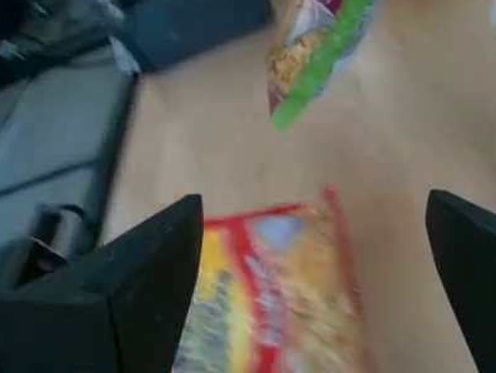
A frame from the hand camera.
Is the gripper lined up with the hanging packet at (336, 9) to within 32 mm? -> no
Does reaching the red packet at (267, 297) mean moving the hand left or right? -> left
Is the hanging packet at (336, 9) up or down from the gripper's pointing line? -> up
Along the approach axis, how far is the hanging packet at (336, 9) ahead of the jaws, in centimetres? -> 13.2
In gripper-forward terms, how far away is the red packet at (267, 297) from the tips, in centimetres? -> 6.9
